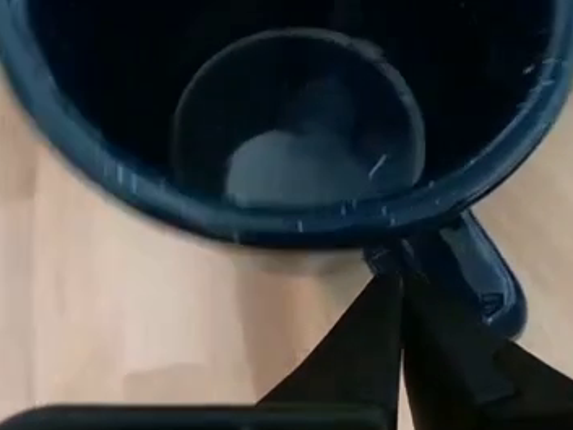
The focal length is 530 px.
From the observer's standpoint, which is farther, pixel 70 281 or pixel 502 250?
pixel 70 281

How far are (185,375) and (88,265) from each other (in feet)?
0.28

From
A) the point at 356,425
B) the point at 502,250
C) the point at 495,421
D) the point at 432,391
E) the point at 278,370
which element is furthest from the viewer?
the point at 278,370

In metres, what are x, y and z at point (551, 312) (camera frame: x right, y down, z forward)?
(0.087, 0.032, 0.164)

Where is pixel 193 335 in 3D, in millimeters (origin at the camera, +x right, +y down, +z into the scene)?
(-50, 67, 306)

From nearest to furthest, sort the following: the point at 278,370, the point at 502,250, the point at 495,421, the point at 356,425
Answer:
1. the point at 356,425
2. the point at 495,421
3. the point at 502,250
4. the point at 278,370

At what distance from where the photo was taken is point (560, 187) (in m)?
0.18

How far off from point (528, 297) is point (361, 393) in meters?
0.13

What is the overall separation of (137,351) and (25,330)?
0.06m

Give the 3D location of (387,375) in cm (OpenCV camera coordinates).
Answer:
(1.2, 2.0, 6.4)

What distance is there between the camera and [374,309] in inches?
3.38

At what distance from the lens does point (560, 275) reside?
167mm

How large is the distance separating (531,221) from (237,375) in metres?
0.19

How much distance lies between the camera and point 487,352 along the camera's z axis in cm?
6.8

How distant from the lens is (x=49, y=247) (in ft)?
1.05

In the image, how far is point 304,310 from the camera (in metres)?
0.31

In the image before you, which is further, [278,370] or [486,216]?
[278,370]

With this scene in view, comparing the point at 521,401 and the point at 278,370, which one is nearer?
the point at 521,401

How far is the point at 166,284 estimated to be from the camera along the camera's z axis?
1.030 ft

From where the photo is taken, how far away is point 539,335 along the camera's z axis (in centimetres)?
16.2

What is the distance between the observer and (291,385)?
2.49 inches

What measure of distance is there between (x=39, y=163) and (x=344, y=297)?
0.648 feet

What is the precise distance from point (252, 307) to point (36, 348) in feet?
0.38
